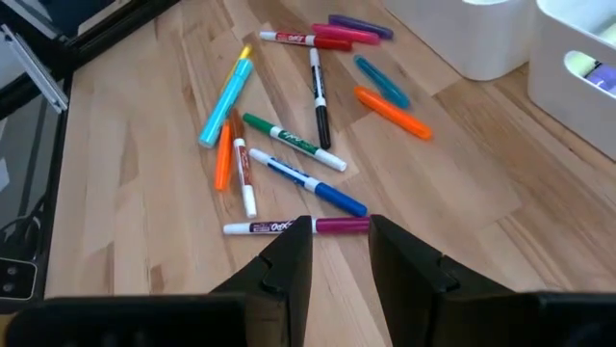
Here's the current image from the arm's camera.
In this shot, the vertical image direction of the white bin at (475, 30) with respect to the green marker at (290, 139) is up.
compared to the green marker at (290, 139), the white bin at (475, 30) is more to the right in this shot.
